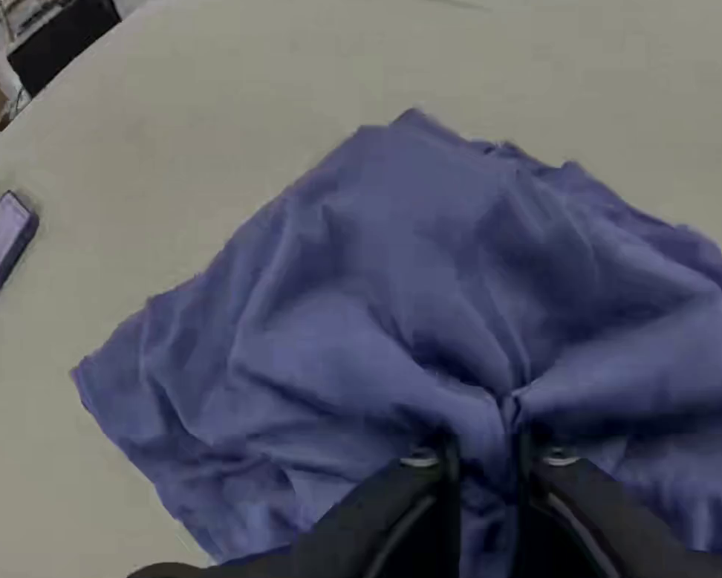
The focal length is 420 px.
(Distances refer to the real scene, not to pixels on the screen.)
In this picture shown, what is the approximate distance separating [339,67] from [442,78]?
0.247 ft

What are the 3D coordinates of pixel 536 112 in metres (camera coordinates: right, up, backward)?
(0.096, 0.100, -0.209)

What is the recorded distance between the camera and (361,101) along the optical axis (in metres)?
0.246

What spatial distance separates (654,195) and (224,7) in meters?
0.447

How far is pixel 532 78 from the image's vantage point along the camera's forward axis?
0.736 feet

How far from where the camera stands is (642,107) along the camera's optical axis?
0.640ft

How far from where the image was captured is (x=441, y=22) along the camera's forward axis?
0.899 ft

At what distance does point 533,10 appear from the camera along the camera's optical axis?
264mm

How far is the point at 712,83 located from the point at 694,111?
0.153ft

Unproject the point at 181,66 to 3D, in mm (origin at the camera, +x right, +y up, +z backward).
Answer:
(-173, 188, -331)

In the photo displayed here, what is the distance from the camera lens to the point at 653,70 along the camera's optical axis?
208mm

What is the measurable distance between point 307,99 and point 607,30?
0.749ft

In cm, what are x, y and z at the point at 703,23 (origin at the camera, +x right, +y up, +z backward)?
(28.0, 23.1, -22.6)

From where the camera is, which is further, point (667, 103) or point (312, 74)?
point (312, 74)

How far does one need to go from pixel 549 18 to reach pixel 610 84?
0.093 m

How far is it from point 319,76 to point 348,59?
0.024 meters

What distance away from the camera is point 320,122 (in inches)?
9.66

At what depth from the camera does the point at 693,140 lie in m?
0.176

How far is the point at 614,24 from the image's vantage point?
0.787 feet
